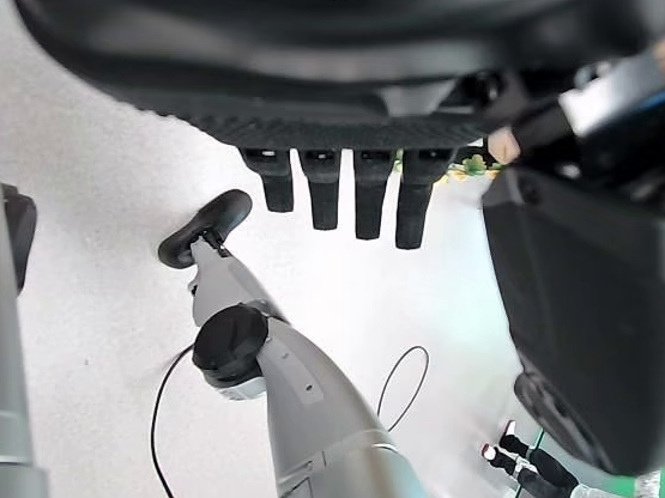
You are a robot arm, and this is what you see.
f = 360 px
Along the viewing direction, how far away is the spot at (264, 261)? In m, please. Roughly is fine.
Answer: 0.76 metres
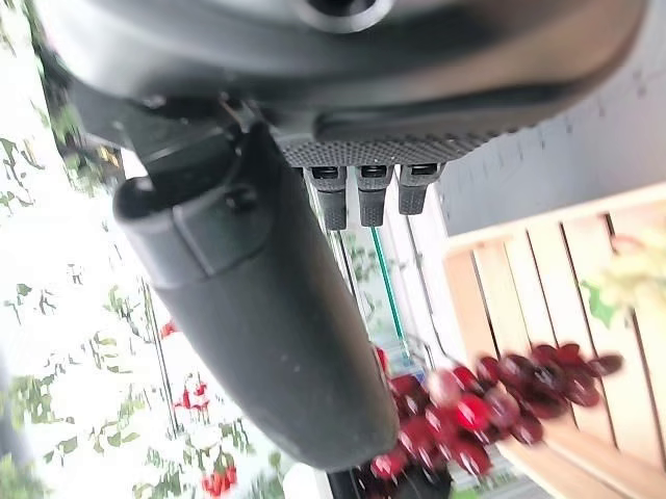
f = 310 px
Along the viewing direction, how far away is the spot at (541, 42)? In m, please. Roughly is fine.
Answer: 0.04 metres
